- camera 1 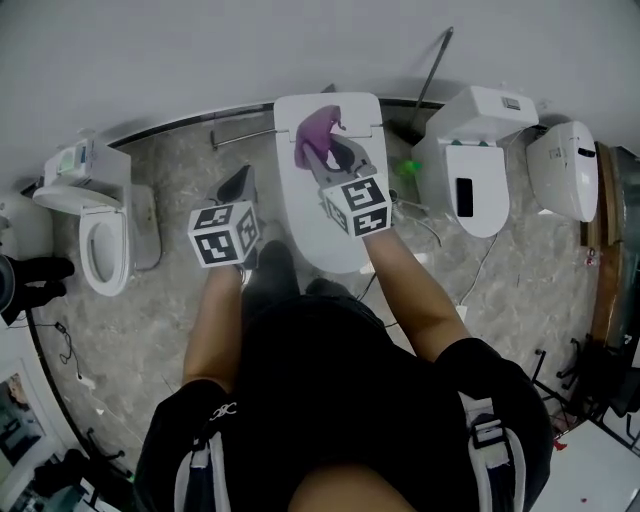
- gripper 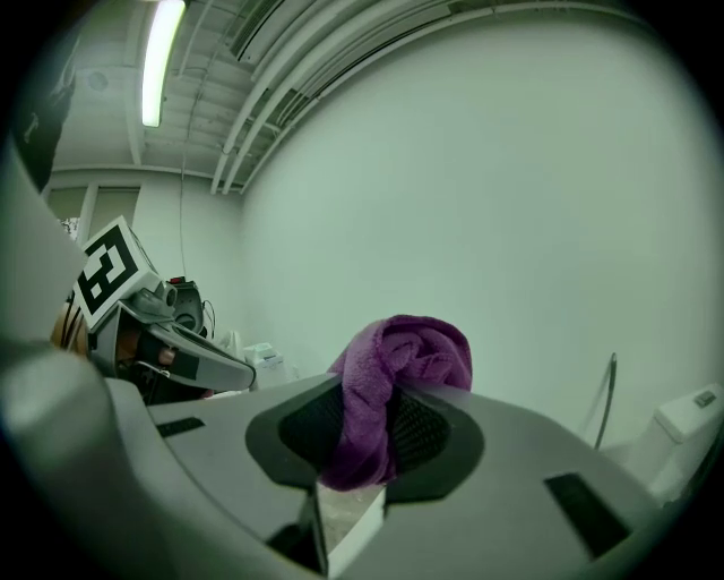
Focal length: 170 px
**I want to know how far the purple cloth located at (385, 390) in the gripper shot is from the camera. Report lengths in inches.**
3.4

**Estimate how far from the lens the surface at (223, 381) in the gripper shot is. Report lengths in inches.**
4.3

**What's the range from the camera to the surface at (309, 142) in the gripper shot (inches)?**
42.3

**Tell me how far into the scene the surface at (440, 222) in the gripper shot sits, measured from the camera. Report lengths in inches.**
23.4

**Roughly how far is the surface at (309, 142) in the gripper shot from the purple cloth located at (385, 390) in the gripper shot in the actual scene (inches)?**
64.9

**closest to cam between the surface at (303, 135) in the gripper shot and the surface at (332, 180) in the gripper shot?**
surface at (332, 180) in the gripper shot

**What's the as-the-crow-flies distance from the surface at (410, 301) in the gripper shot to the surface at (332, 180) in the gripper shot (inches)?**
33.6

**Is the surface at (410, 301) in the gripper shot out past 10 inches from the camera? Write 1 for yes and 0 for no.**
1

